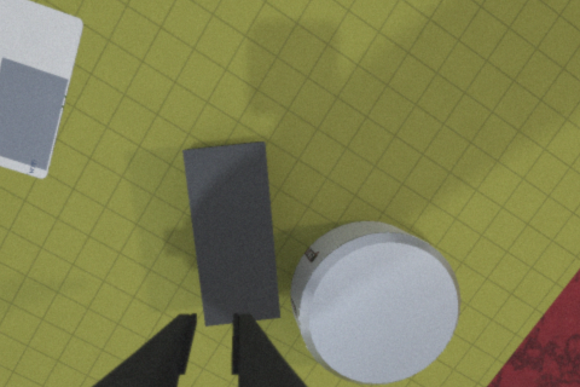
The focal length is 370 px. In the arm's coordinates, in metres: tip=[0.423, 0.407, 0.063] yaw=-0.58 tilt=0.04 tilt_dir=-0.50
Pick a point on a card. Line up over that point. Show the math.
Card: at (12, 81)
Where the gripper would land: (217, 279)
Error right in the image ≈ -0.107 m
Error up in the image ≈ 0.099 m
Image right, in the arm's axes = (cos(yaw), sin(yaw)) = (cos(-0.58), sin(-0.58)) = (0.836, -0.548)
Image up, in the arm's axes = (-sin(yaw), cos(yaw)) = (0.548, 0.836)
Move = error right × image right + error up × image up = -0.107 × (0.836, -0.548) + 0.099 × (0.548, 0.836) = (-0.035, 0.141) m
Goal = tip + move = (0.423, 0.407) + (-0.035, 0.141) = (0.388, 0.548) m
Distance to move = √((-0.035)² + 0.141²) = 0.145 m
Lined up before the move (within 0.02 m)? 0.145 ≥ 0.02, so no
